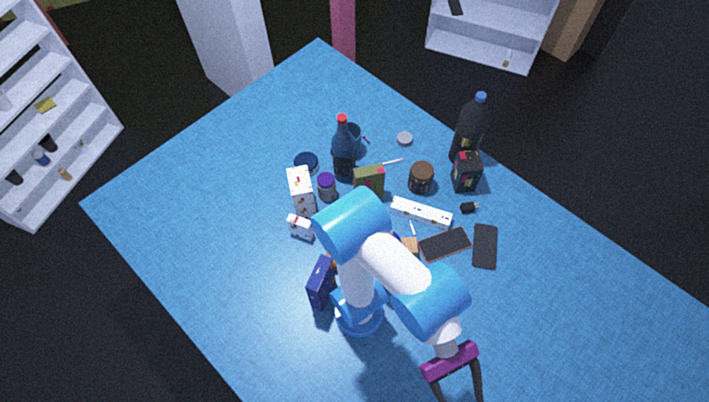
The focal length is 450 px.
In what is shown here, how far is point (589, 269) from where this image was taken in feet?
4.530

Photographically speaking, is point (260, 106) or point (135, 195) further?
point (260, 106)

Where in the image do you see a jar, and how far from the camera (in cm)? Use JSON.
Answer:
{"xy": [420, 177], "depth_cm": 143.3}

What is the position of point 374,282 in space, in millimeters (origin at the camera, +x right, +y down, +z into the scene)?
(53, 209, 1158)

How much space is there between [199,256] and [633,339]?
130.1cm

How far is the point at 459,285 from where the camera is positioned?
0.842 metres

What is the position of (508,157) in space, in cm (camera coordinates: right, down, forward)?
(93.0, -26.0, 271.7)

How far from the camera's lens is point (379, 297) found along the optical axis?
45.55 inches

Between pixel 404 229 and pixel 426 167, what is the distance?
210 mm

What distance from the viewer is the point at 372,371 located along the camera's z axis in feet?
4.070

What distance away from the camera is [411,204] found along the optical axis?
1.454 m

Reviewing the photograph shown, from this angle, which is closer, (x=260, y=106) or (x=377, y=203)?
(x=377, y=203)

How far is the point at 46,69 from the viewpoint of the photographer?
2.304 meters

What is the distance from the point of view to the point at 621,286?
4.441 ft

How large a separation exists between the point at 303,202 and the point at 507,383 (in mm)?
769

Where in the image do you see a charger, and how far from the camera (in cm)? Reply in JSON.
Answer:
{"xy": [468, 207], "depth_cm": 145.9}

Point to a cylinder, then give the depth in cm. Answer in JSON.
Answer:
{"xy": [404, 139], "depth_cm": 160.2}

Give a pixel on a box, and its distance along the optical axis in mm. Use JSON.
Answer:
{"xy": [420, 213], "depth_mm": 1438}

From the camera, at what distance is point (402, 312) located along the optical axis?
866mm

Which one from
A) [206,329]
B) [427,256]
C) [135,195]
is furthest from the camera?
[135,195]

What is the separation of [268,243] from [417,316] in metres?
0.736
